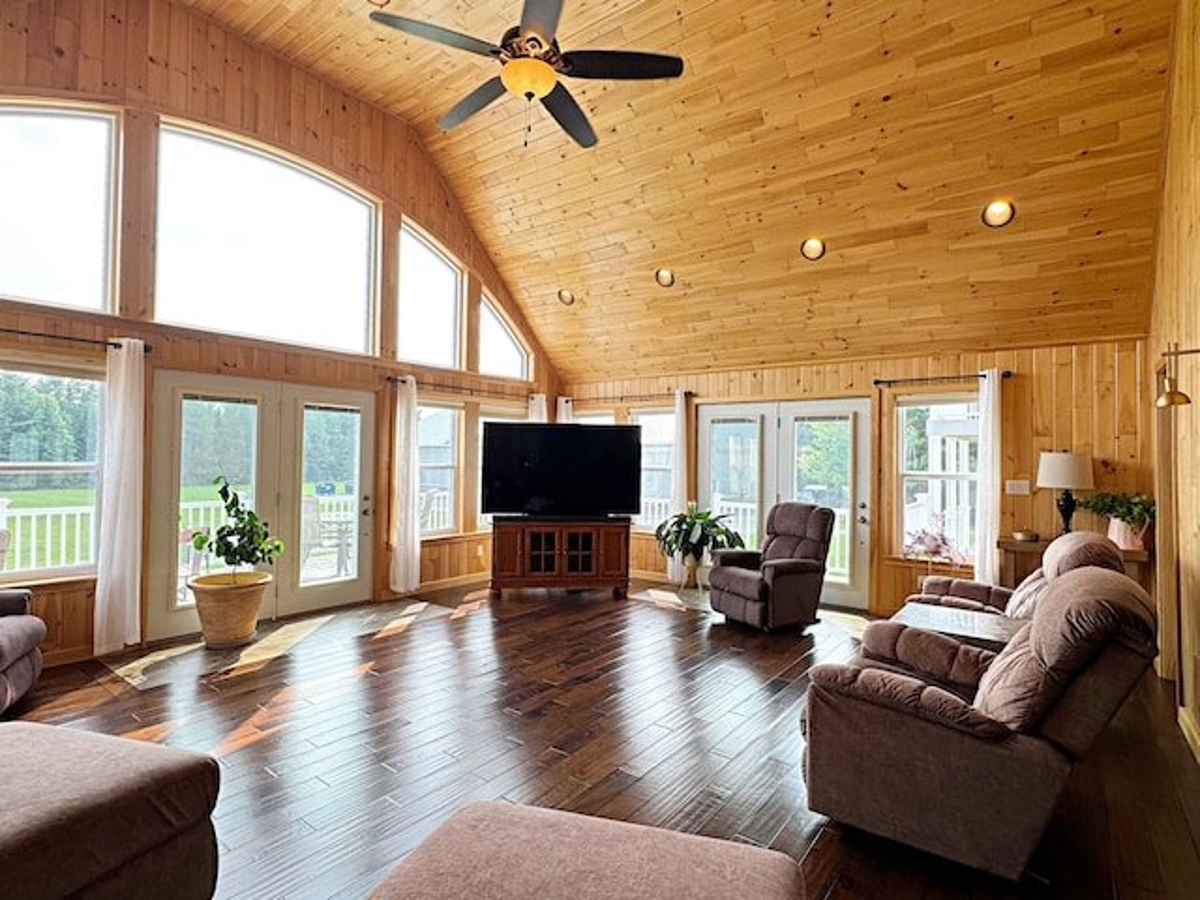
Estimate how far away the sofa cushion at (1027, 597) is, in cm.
368.6
